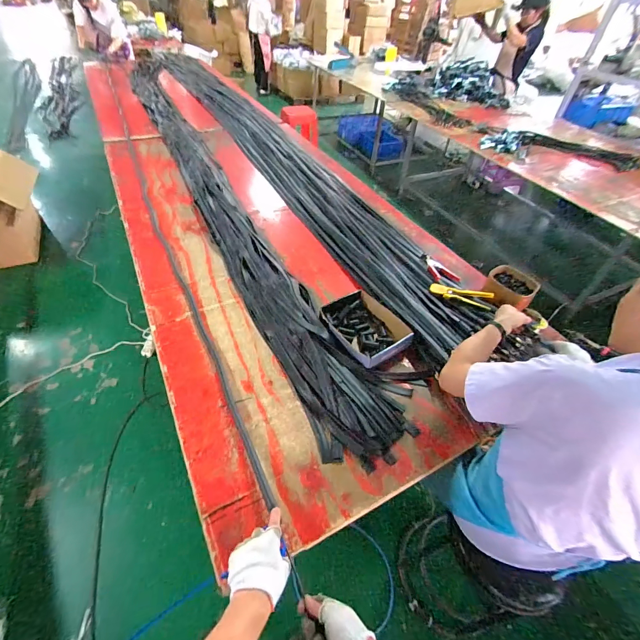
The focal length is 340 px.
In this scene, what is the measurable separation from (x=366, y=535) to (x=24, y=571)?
4.068 feet

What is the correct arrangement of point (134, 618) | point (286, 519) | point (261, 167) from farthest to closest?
point (261, 167) > point (134, 618) > point (286, 519)

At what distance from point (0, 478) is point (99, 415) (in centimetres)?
40.0

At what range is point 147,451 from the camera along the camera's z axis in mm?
1489

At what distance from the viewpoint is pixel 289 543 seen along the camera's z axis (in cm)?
69.3

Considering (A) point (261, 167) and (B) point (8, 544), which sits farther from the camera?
(A) point (261, 167)

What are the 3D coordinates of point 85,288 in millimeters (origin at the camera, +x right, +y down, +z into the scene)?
(-1499, -204, 2176)

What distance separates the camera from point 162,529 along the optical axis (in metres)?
1.33

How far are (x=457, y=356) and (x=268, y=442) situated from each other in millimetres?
523

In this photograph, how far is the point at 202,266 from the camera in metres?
1.31

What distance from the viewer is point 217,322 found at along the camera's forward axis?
1110 millimetres

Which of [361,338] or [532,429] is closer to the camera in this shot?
[532,429]

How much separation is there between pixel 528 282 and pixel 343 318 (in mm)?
715

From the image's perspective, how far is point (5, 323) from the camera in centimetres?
195.1

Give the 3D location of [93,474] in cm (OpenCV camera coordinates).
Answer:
(-96.3, 65.6, 144.2)

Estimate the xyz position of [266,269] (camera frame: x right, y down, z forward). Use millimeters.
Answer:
(-197, -187, 1254)

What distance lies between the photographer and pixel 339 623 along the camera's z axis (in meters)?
0.53

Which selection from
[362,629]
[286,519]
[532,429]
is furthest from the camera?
[286,519]

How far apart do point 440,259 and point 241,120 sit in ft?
5.91

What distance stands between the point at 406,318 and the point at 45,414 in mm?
1769

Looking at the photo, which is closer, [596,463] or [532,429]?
[596,463]

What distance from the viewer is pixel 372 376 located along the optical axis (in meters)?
0.97

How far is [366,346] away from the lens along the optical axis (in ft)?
3.46
